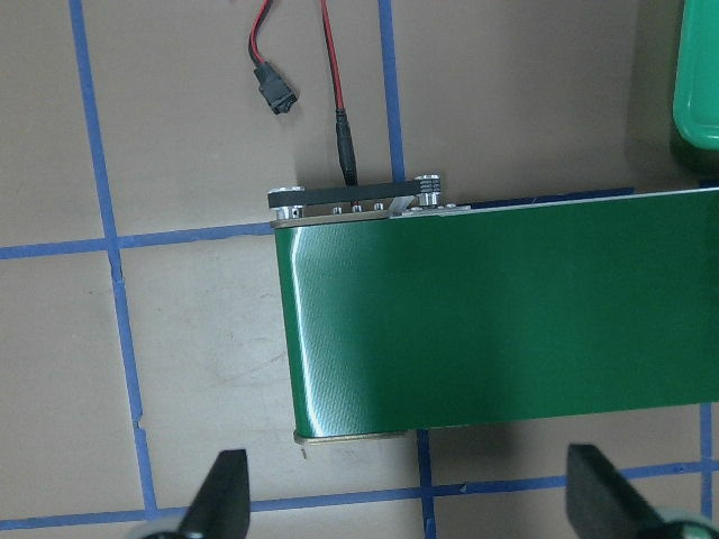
Question: The surface at <664, 511> is how far from the surface at <676, 188>?
A. 8.3 centimeters
B. 4.5 centimeters
C. 15.1 centimeters
D. 27.7 centimeters
Answer: D

Question: Does the surface at <196, 423> sit beyond the 80 centimeters mark from the camera?
A. Yes
B. No
Answer: B

Question: Please estimate how far the surface at <196, 423> lies from the surface at <388, 272>.
A. 22.4 centimeters
B. 45.8 centimeters
Answer: A

Question: Between the surface at <81, 481> and the surface at <162, 419>, how far is it?
A. 27.3 centimeters
B. 13.3 centimeters
C. 19.1 centimeters
D. 9.3 centimeters
Answer: D

Question: camera to the surface at <81, 481> distance pls
A. 25.9 centimeters
B. 45.2 centimeters
Answer: B

Question: What's the depth to the surface at <676, 188>?
A. 166.2 centimeters
B. 41.6 centimeters
C. 332.2 centimeters
D. 83.1 centimeters
Answer: B

Question: From where this photo was taken, how far away is the surface at <125, 510>?
A. 45.4 centimeters
B. 27.5 centimeters
Answer: A

Question: Which of the surface at <388, 272> and the surface at <162, 419> is the camera farther from?
A. the surface at <388, 272>
B. the surface at <162, 419>
Answer: B

